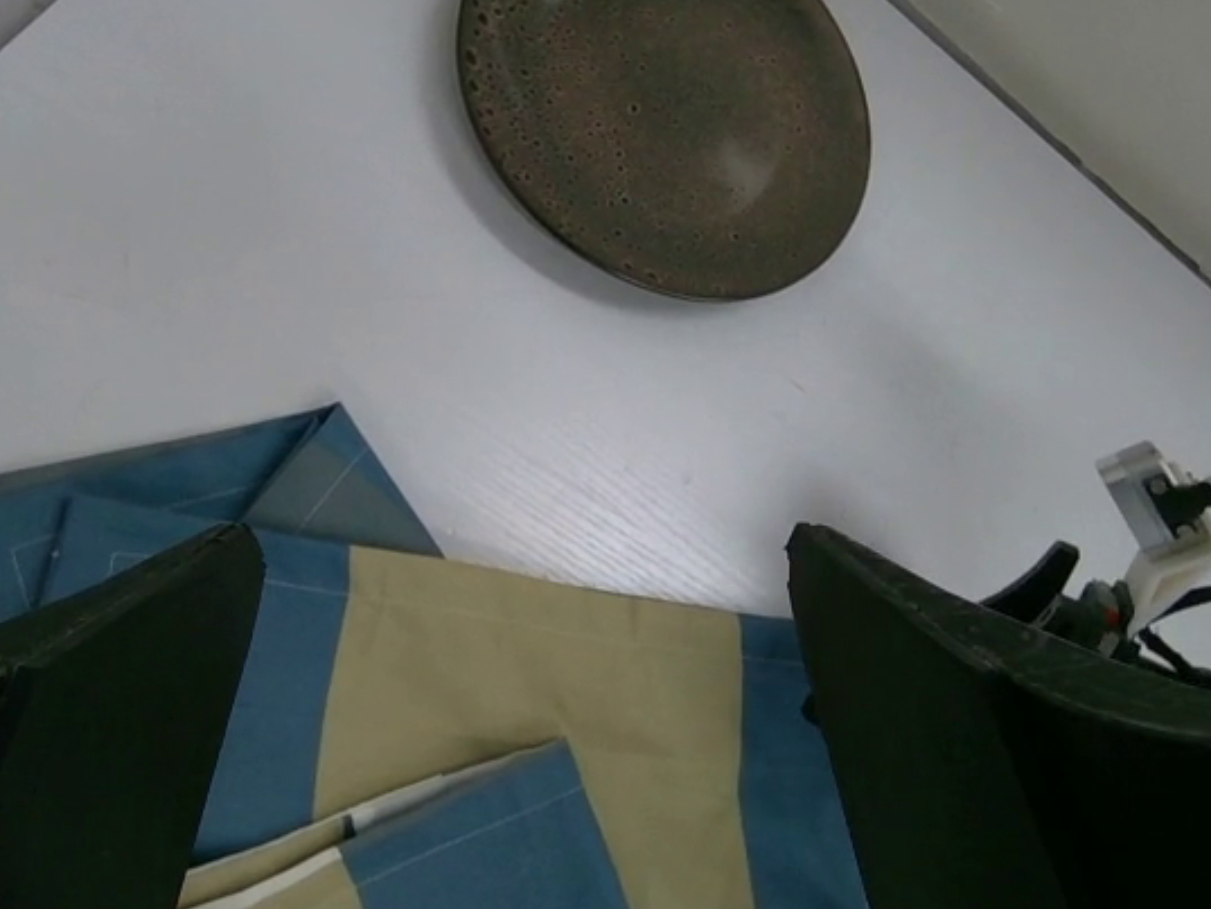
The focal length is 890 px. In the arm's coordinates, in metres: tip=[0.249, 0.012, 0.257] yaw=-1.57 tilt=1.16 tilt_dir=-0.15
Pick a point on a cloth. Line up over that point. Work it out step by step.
Cloth: at (551, 727)
Where the gripper would land: (359, 615)
Error right in the picture ≈ 0.085 m
Error up in the picture ≈ -0.046 m
Picture right, in the arm's axes = (cos(yaw), sin(yaw)) = (cos(-1.57), sin(-1.57)) = (0.001, -1.000)
Picture up, in the arm's axes = (-sin(yaw), cos(yaw)) = (1.000, 0.001)
Move = error right × picture right + error up × picture up = 0.085 × (0.001, -1.000) + (-0.046) × (1.000, 0.001) = (-0.046, -0.085) m
Goal = tip + move = (0.249, 0.012) + (-0.046, -0.085) = (0.203, -0.073) m
Length of the move = √((-0.046)² + (-0.085)²) = 0.097 m
Lined up to begin with (within 0.02 m)? 0.097 ≥ 0.02, so no
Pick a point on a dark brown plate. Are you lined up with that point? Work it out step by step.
Dark brown plate: at (664, 91)
Where the gripper would land: (359, 615)
Error right in the picture ≈ 0.148 m
Error up in the picture ≈ 0.283 m
Picture right, in the arm's axes = (cos(yaw), sin(yaw)) = (cos(-1.57), sin(-1.57)) = (0.001, -1.000)
Picture up, in the arm's axes = (-sin(yaw), cos(yaw)) = (1.000, 0.001)
Move = error right × picture right + error up × picture up = 0.148 × (0.001, -1.000) + 0.283 × (1.000, 0.001) = (0.283, -0.148) m
Goal = tip + move = (0.249, 0.012) + (0.283, -0.148) = (0.532, -0.136) m
Length of the move = √(0.283² + (-0.148)²) = 0.319 m
Lined up (within 0.02 m)? 0.319 ≥ 0.02, so no
